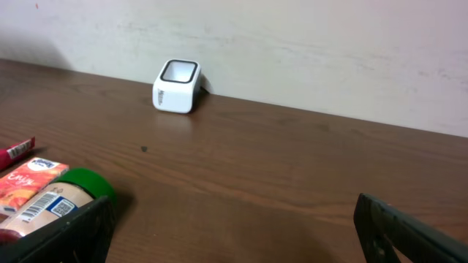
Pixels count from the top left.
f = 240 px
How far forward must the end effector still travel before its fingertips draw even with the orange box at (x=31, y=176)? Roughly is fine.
About 164 mm
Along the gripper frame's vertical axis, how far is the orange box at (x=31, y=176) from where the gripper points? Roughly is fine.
Down 99 mm
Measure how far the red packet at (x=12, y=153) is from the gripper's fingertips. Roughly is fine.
About 389 mm
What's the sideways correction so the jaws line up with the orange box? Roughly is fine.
Left 245 mm
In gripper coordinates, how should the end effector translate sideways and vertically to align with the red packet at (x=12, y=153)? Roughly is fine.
Left 311 mm and down 96 mm
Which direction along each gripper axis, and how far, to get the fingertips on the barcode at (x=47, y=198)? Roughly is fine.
Left 168 mm, down 74 mm and forward 96 mm
